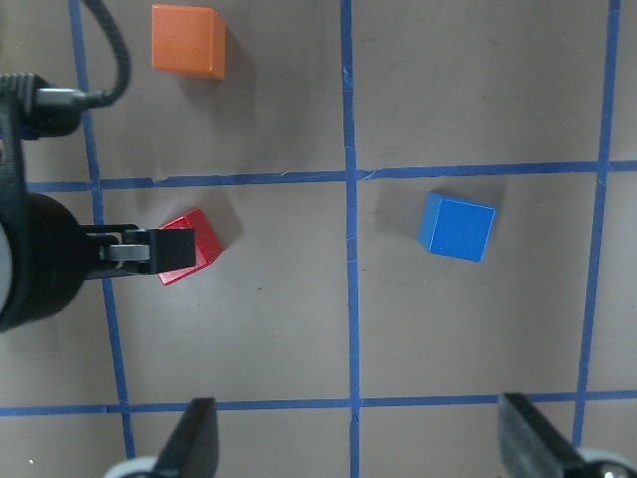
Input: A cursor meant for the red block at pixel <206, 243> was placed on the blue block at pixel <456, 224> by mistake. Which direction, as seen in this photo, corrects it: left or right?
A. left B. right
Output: A
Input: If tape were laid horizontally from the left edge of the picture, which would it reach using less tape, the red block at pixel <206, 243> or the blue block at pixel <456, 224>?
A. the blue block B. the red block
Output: B
